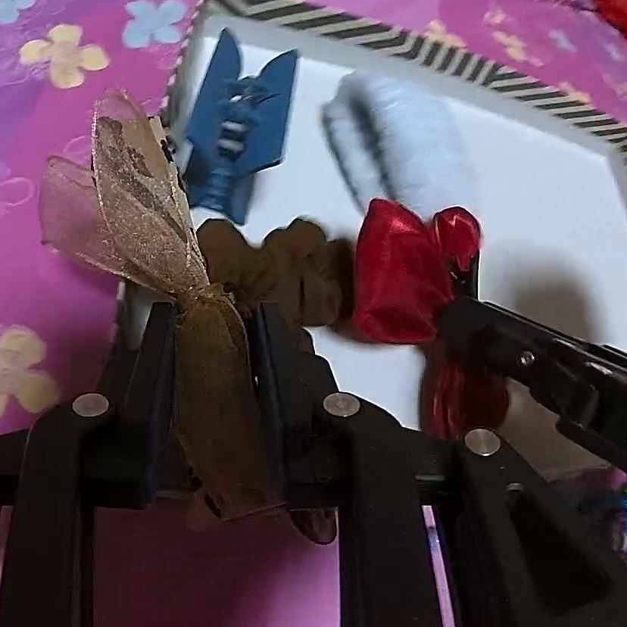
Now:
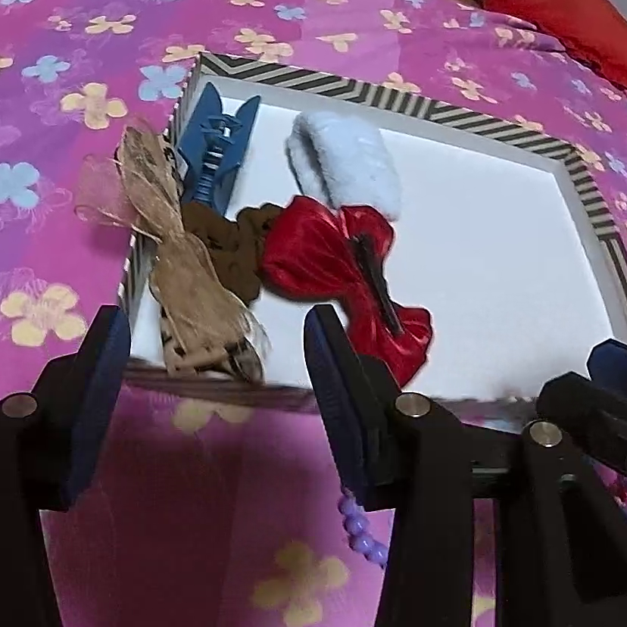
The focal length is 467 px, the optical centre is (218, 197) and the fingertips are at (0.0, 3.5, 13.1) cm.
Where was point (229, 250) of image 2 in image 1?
[264, 293]
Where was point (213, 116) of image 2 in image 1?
[232, 80]
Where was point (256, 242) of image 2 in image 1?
[300, 278]
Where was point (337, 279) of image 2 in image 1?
[433, 318]
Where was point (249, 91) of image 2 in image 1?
[277, 40]
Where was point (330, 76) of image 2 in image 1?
[375, 24]
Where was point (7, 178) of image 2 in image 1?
out of view
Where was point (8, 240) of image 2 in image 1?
out of view
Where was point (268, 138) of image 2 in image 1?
[304, 106]
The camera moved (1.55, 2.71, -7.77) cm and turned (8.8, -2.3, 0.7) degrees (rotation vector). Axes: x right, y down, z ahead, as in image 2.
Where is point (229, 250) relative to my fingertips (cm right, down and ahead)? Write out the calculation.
In image 1: (264, 293)
Lens distortion: small
Corrected for the turn = (264, 293) rotated by (-8.8, 2.3, -0.7) degrees = (287, 371)
Parallax in y = 371 - 250 = 121 px
Pixels from centre = 371 - 197 = 174 px
Depth = (focal length · move down - pixels from centre · move ahead) / parallax = (467 · 2.71 - 174 · (-7.77)) / 121 = (1265.57 - (-1351.98)) / 121 = 2617.55 / 121 = 21.6 cm
Right of the camera = (x - centre x) · depth / focal length = (229 - 218) · 21.6 / 467 = 0.5 cm
Down from the camera = (y - centre y) · depth / focal length = (250 - 197) · 21.6 / 467 = 2.5 cm
Offset = (right, down, depth) - fingertips = (0.5, 2.5, 21.6) - (0.0, 3.5, 13.1) = (0.5, -1.0, 8.5) cm
Between the fingers? no
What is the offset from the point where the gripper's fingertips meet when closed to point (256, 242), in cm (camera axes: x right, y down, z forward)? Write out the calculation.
In image 1: (300, 278)
Lens distortion: small
Corrected for the turn = (300, 278) rotated by (-8.8, 2.3, -0.7) degrees = (325, 354)
Parallax in y = 354 - 242 = 112 px
Pixels from centre = 354 - 197 = 157 px
Depth = (focal length · move down - pixels from centre · move ahead) / parallax = (467 · 2.71 - 157 · (-7.77)) / 112 = (1265.57 - (-1219.89)) / 112 = 2485.46 / 112 = 22.2 cm
Right of the camera = (x - centre x) · depth / focal length = (256 - 218) · 22.2 / 467 = 1.8 cm
Down from the camera = (y - centre y) · depth / focal length = (242 - 197) · 22.2 / 467 = 2.1 cm
Offset = (right, down, depth) - fingertips = (1.8, 2.1, 22.2) - (0.0, 3.5, 13.1) = (1.8, -1.4, 9.1) cm
Between the fingers? no
